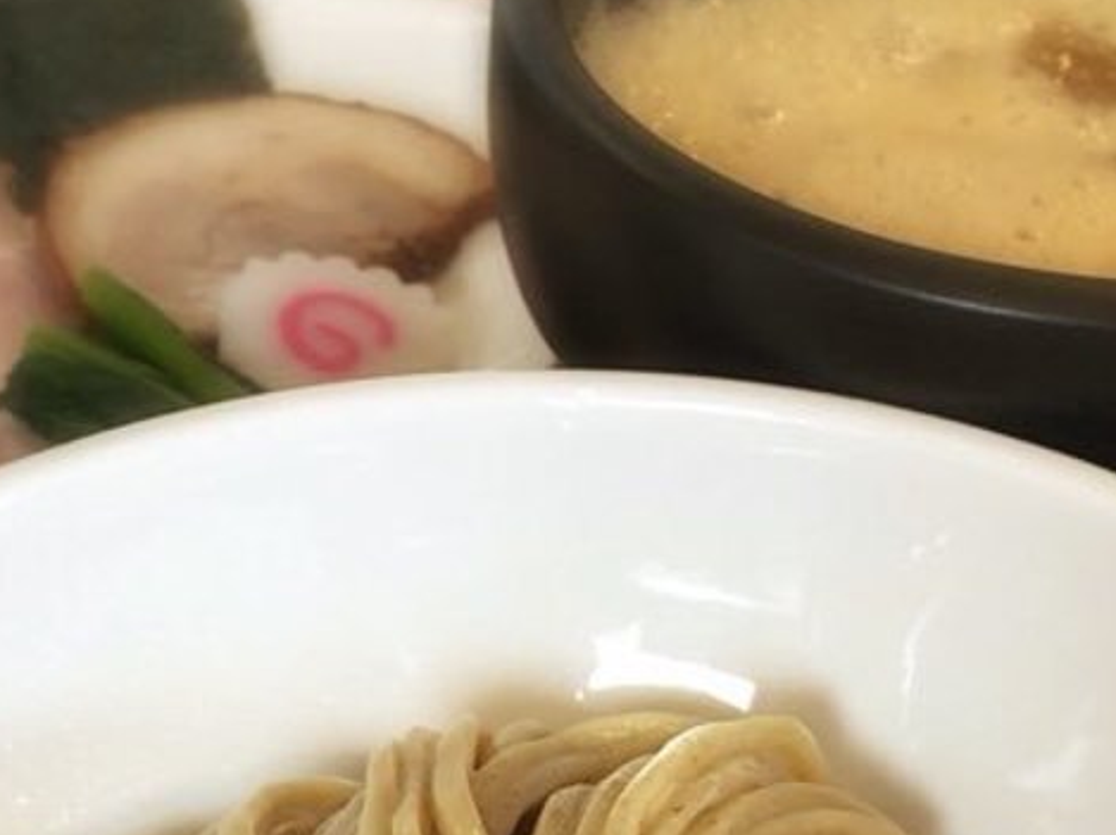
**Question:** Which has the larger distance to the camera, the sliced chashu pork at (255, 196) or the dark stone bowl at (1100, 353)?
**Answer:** the sliced chashu pork

